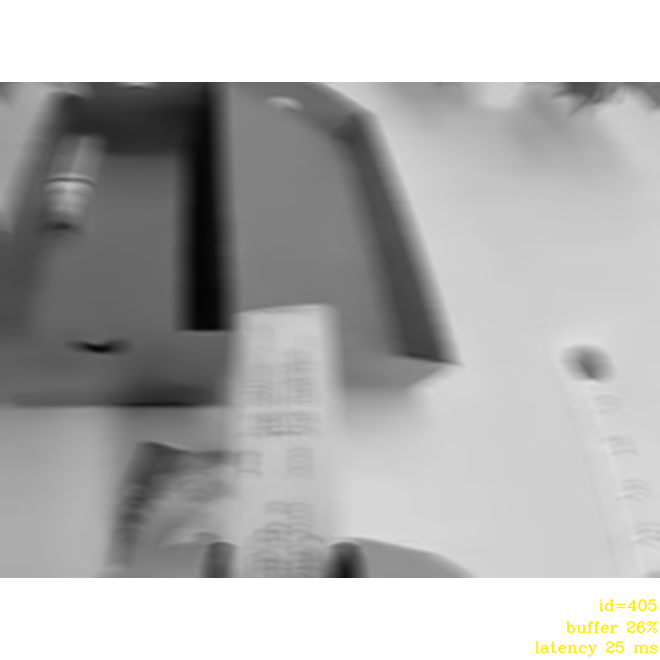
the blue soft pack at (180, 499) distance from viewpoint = 280 mm
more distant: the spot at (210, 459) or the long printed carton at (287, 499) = the spot at (210, 459)
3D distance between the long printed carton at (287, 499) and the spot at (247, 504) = 10 mm
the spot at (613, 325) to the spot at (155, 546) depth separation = 232 mm
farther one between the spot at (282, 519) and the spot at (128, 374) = the spot at (128, 374)
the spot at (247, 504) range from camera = 120 mm
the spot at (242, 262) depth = 325 mm
